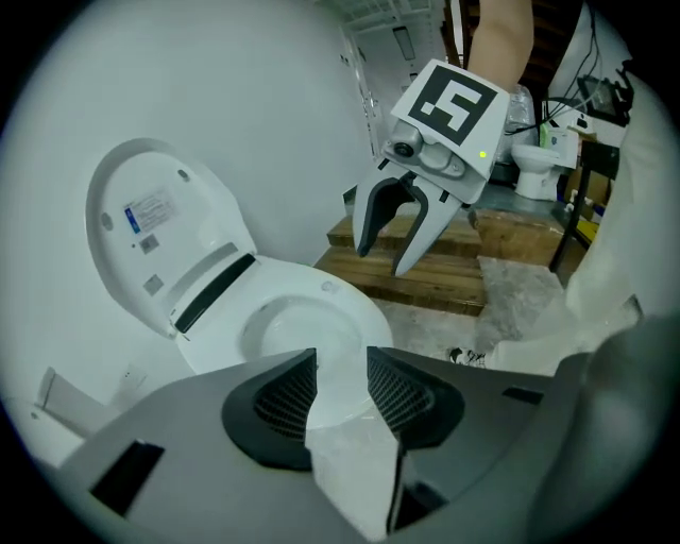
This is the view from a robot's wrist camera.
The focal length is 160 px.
sensor-to-pixel 373,289 distance: 81.7 cm
pixel 257,303 distance from lens: 40.8 cm
pixel 225,232 or pixel 489,242 farther away: Pixel 489,242
farther from lens, pixel 275,366 or pixel 288,318: Pixel 288,318
